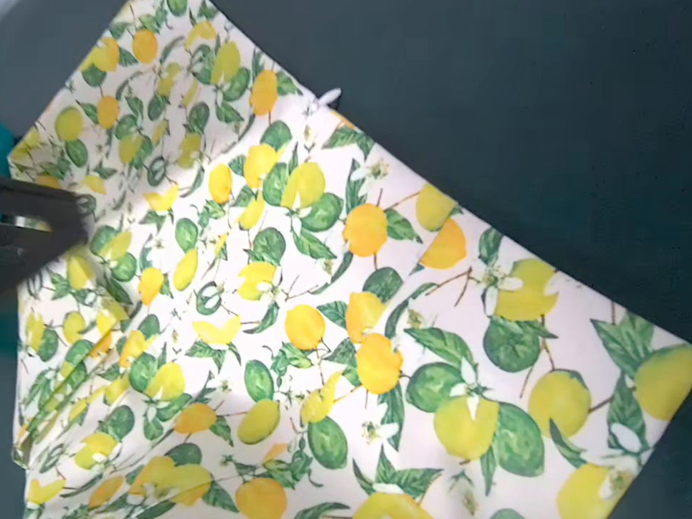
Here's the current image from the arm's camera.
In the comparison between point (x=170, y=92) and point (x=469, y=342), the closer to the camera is point (x=469, y=342).
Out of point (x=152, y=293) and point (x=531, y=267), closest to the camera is point (x=531, y=267).
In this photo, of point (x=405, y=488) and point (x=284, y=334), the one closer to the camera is point (x=405, y=488).
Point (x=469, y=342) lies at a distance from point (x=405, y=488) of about 61 millimeters.
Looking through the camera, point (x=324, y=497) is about 202 millimeters away.
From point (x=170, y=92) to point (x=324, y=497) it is 249 millimeters.
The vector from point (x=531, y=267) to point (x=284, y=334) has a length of 112 millimeters.
